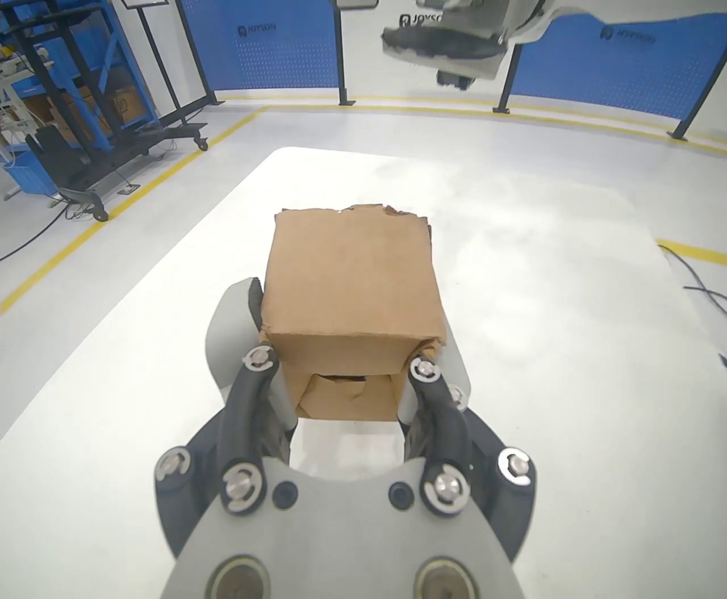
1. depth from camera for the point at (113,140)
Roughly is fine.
Approximately 1.91 m.
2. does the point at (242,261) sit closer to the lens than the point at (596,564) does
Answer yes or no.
No.
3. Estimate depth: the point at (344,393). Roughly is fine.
Approximately 0.13 m.
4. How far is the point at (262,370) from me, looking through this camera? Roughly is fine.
Approximately 0.08 m.
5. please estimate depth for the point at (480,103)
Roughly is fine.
Approximately 2.21 m.
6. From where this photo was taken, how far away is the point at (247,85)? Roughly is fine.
Approximately 2.60 m.
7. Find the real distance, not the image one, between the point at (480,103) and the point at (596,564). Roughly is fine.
Approximately 2.95 m.
